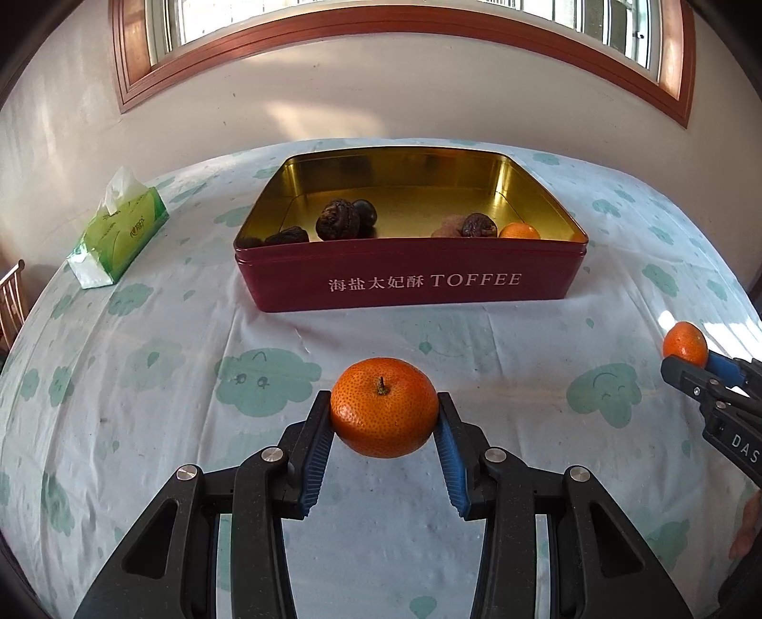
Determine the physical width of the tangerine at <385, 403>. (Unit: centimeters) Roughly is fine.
4
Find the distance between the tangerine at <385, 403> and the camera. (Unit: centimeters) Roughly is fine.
10
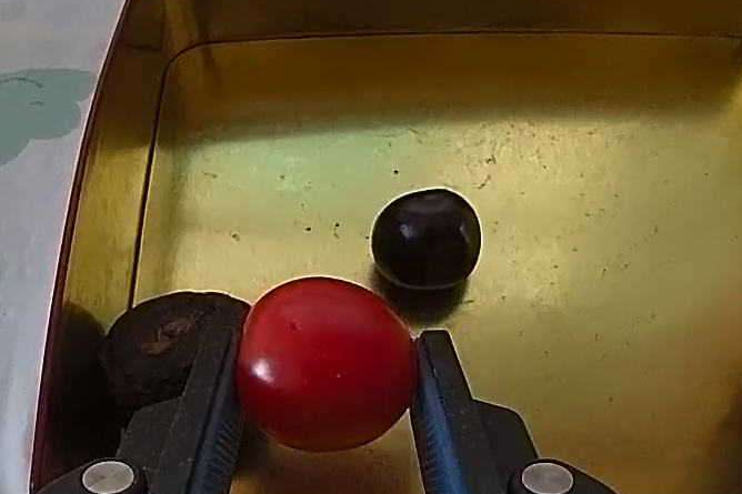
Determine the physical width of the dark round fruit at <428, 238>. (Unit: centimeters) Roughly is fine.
3
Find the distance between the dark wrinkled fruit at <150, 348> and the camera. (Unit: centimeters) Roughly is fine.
14
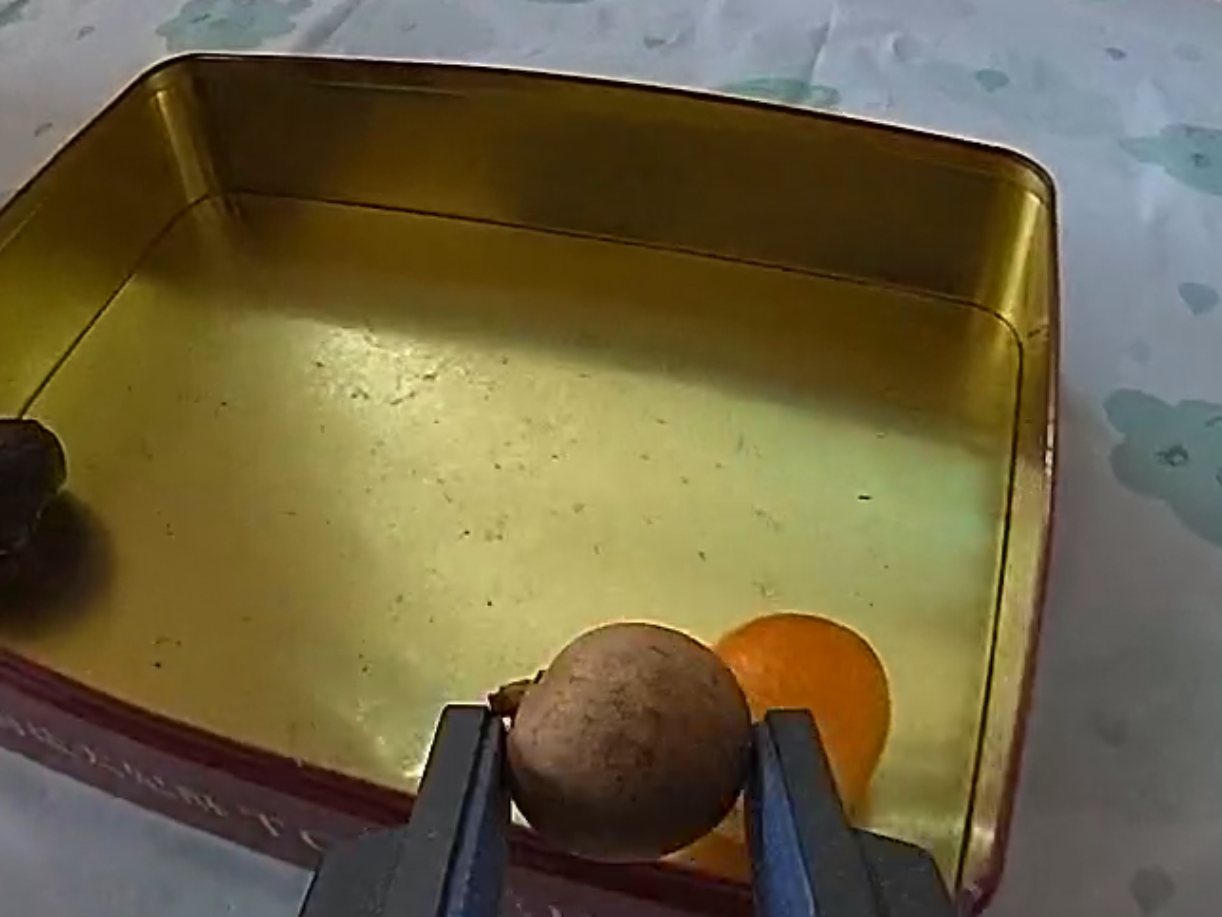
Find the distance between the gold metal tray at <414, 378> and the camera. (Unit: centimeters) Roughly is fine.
27
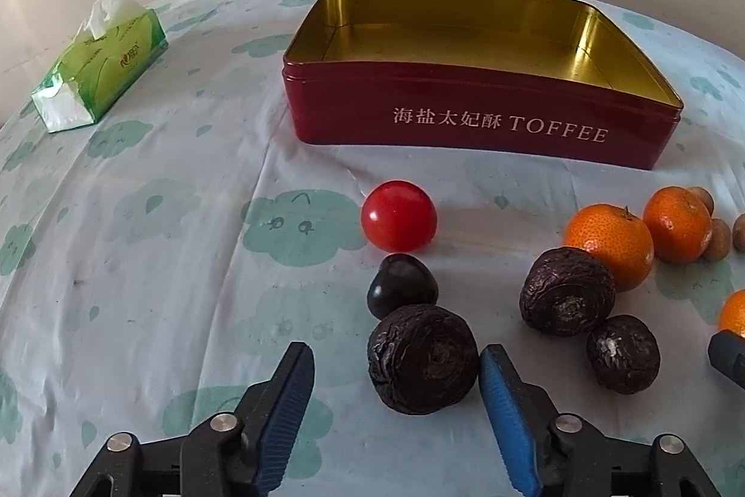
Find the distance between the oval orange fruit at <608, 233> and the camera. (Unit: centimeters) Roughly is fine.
13
